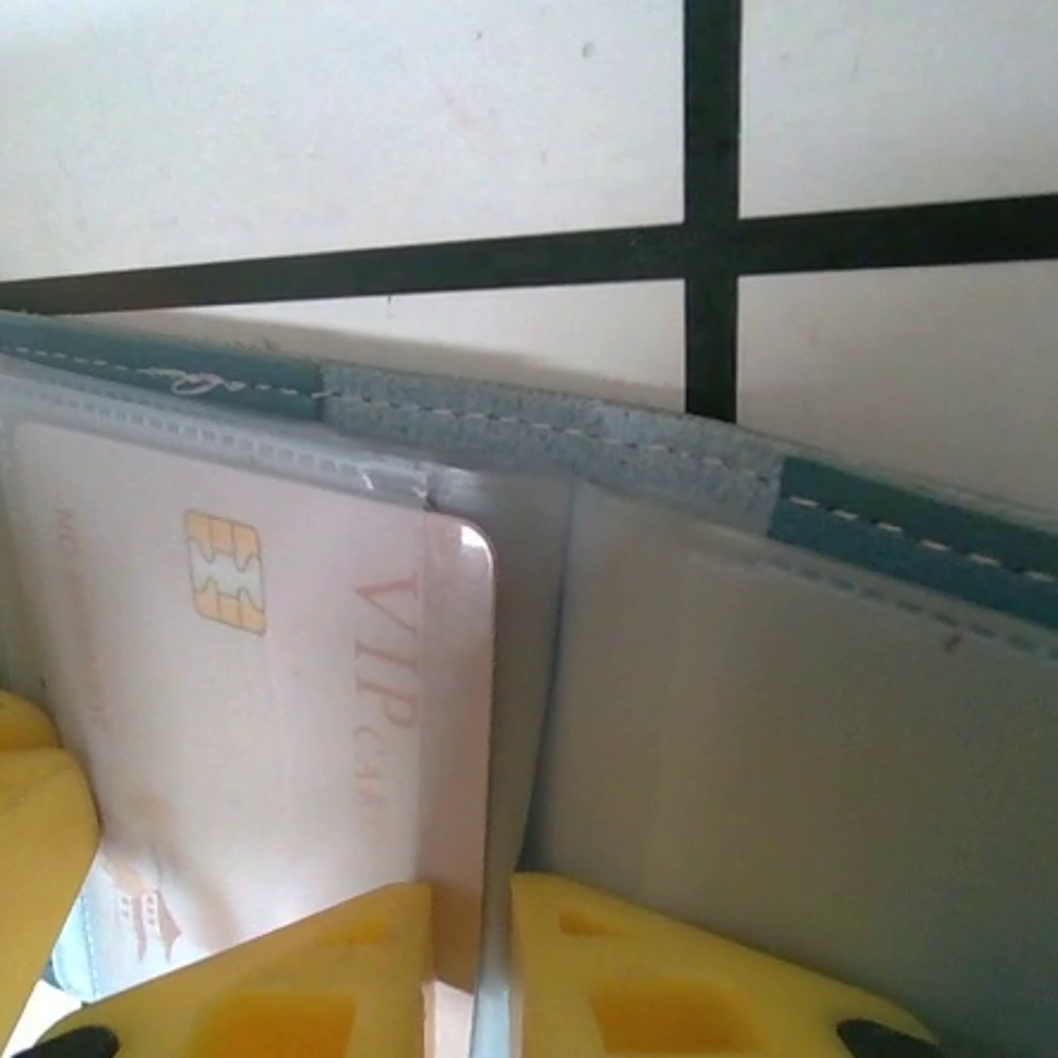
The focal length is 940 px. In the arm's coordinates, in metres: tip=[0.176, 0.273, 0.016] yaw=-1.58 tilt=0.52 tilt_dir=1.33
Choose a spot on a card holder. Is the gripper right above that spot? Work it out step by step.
Card holder: pixel (873, 725)
Where the gripper would land: (472, 929)
Error right in the image ≈ 0.033 m
Error up in the image ≈ 0.030 m
Image right, in the arm's axes = (cos(yaw), sin(yaw)) = (cos(-1.58), sin(-1.58)) = (-0.009, -1.000)
Image up, in the arm's axes = (-sin(yaw), cos(yaw)) = (1.000, -0.009)
Move = error right × image right + error up × image up = 0.033 × (-0.009, -1.000) + 0.030 × (1.000, -0.009) = (0.030, -0.033) m
New position = tip + move = (0.176, 0.273) + (0.030, -0.033) = (0.206, 0.240) m
Distance to move = √(0.030² + (-0.033)²) = 0.045 m
Lined up (within 0.02 m)? 0.045 ≥ 0.02, so no
